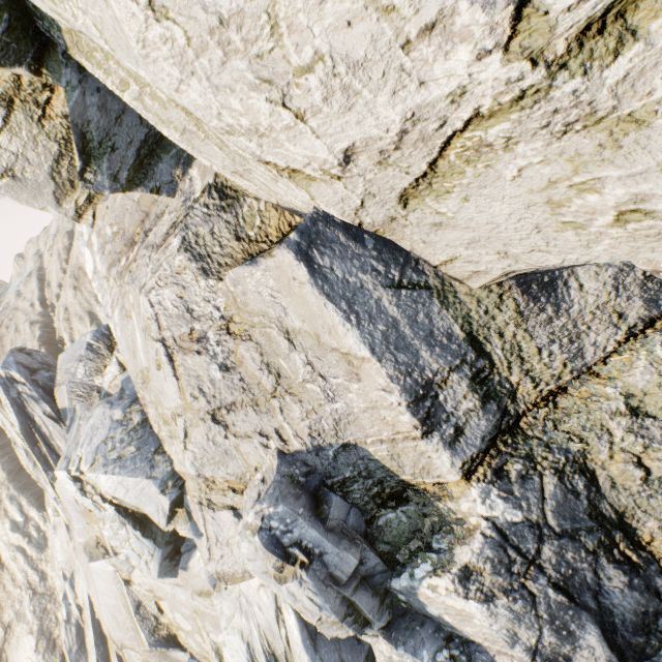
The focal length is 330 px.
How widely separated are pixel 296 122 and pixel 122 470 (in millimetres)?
10764

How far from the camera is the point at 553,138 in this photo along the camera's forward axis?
10.2 feet

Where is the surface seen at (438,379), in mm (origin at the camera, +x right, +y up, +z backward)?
(1883, -846, -5820)

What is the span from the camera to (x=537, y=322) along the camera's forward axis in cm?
550

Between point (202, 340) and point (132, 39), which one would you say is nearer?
point (132, 39)

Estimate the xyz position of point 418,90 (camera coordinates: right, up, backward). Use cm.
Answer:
(81, 224, -308)

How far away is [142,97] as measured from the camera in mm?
5672

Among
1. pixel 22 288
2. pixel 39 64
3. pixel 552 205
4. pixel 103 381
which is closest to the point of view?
pixel 552 205

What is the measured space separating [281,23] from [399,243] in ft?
10.8

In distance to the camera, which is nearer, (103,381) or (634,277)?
(634,277)

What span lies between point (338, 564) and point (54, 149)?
37.9 feet

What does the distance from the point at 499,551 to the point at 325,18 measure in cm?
808

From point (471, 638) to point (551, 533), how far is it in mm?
3081

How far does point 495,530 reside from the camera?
5.96m

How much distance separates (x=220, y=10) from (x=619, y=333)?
22.2ft

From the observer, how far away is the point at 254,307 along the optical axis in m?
6.86

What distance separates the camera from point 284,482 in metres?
7.10

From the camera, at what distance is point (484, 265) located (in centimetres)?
503

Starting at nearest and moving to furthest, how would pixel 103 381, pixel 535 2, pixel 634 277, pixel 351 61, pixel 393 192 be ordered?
pixel 535 2 < pixel 351 61 < pixel 393 192 < pixel 634 277 < pixel 103 381

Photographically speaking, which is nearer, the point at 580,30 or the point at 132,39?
the point at 580,30

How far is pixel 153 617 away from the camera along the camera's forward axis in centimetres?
1270

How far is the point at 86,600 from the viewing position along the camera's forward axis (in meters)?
16.6

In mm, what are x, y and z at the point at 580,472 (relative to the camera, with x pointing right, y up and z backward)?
(4407, -2491, -5840)
